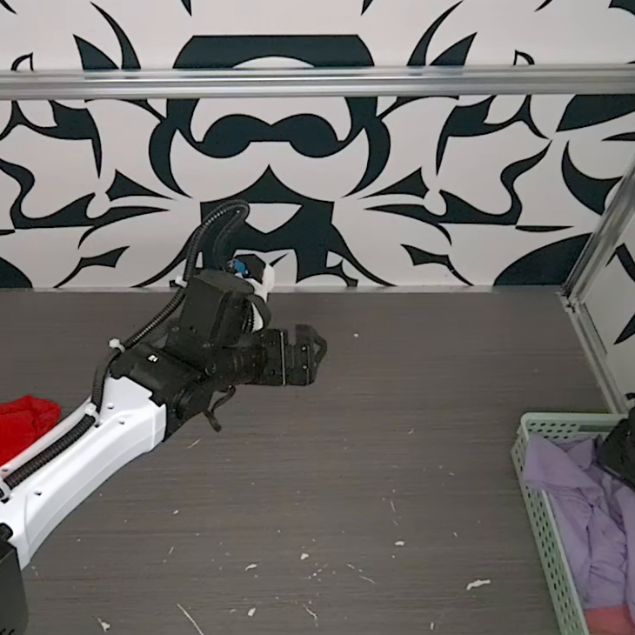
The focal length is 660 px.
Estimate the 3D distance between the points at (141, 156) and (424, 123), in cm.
45.1
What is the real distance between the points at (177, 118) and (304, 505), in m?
0.62
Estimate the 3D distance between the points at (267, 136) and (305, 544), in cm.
62.3
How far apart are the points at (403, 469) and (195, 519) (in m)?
0.32
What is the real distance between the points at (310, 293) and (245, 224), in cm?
19.4
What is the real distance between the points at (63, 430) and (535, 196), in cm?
95.4
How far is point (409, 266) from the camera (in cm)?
124.5
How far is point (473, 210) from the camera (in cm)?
116.1
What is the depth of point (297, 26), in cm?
91.4
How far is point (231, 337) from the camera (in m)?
0.65
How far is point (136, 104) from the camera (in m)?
1.01
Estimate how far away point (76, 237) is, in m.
1.19
